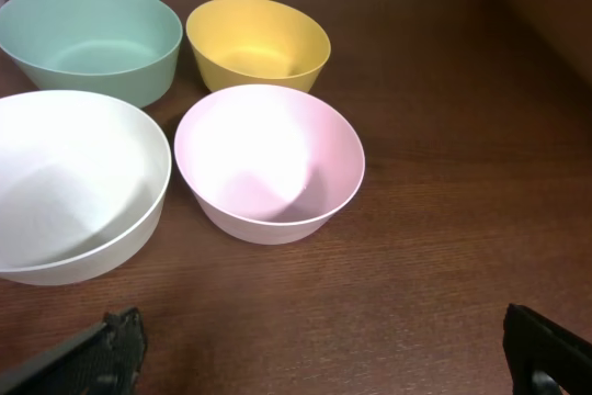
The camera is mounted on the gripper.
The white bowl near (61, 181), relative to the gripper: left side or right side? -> Left, no doubt.
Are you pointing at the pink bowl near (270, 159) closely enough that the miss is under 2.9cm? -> no
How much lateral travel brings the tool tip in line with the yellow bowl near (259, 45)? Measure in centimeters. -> Should be 5.9cm to the left.
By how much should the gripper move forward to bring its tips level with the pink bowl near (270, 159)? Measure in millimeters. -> The pink bowl near (270, 159) is 195mm ahead.
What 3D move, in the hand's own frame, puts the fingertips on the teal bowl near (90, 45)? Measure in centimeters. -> It's 19.8cm to the left, 6.3cm up and 26.0cm forward.
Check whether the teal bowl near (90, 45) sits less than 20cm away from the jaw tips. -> no
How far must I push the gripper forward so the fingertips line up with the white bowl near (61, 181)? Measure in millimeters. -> 143mm ahead.
